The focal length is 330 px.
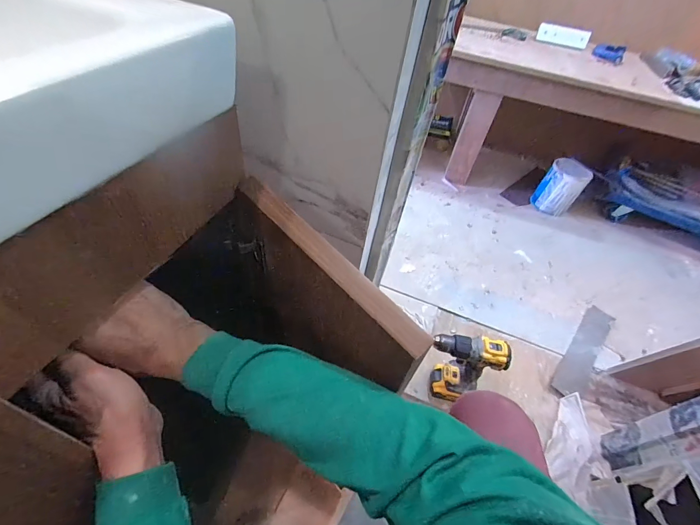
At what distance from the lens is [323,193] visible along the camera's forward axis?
476 mm

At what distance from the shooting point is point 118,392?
293 mm

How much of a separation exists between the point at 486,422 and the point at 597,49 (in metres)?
1.820

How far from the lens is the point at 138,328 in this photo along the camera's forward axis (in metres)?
0.320

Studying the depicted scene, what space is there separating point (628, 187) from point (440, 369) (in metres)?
1.201

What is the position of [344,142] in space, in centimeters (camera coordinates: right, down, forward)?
(-0.7, -15.0, 41.5)

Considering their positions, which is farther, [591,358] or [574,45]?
[574,45]

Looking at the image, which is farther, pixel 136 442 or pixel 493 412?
pixel 493 412

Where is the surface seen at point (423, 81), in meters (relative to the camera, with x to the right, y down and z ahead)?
(0.085, -0.207, 0.379)

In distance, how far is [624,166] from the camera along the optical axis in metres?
1.465

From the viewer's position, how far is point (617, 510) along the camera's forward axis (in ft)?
2.310

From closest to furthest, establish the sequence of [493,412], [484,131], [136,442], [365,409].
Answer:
[365,409] < [136,442] < [493,412] < [484,131]

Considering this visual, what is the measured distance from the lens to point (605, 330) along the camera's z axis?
1125 millimetres

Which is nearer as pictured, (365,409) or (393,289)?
(365,409)

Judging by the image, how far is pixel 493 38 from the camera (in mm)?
1349

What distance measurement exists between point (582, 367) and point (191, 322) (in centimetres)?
115.4

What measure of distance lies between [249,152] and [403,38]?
0.247 meters

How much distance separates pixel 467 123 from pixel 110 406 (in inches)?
61.66

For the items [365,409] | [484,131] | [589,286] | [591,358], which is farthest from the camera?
[484,131]

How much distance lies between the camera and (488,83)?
4.217 ft

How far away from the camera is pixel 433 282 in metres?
1.193

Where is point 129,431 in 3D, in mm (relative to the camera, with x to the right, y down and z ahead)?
(-192, 148, 290)

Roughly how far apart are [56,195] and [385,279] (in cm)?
101.4
